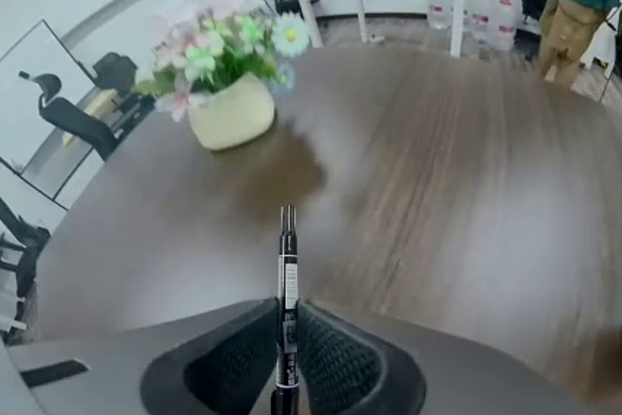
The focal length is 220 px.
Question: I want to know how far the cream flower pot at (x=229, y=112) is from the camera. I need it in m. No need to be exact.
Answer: Around 0.27 m.

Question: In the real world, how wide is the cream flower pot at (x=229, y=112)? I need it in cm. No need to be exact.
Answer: Just about 8 cm.

